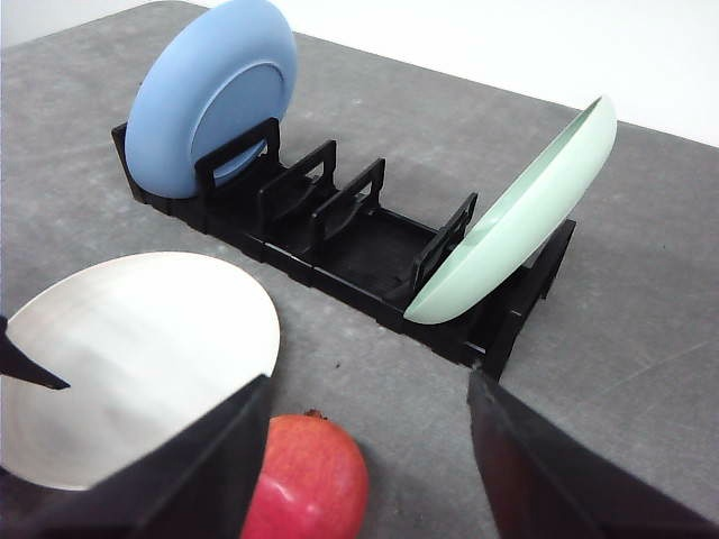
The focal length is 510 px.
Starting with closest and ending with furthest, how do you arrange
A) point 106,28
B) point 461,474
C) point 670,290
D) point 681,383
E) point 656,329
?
point 461,474 → point 681,383 → point 656,329 → point 670,290 → point 106,28

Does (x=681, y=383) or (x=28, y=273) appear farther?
(x=28, y=273)

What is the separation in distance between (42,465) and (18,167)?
1.220 ft

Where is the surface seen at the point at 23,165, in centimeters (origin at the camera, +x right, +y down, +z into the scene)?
(-37.7, -11.2, 55.5)

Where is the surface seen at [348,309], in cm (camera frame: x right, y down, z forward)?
(-1.7, 3.5, 42.4)

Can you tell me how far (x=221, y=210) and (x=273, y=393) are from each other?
19.6 centimetres

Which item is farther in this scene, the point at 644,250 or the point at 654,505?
the point at 644,250

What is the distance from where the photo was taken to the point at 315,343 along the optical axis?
39.8 centimetres

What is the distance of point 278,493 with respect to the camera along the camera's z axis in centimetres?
24.7

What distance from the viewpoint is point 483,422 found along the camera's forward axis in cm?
10.9

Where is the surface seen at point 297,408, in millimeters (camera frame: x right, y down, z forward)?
(-51, 99, 358)

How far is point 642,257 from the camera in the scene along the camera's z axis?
480 millimetres

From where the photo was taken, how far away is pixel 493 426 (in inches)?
4.02

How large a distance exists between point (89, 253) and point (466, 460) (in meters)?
0.370

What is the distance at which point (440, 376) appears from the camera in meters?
0.379

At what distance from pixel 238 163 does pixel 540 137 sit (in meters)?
0.374

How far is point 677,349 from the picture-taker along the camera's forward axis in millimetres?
404

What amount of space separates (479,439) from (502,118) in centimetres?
61.9

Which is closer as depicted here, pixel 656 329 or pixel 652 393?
pixel 652 393

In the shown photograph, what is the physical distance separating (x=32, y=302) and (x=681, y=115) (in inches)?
28.25

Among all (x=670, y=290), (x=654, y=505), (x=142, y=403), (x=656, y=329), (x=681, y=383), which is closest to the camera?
(x=654, y=505)

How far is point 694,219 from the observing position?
0.524 meters

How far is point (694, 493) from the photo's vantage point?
0.322m
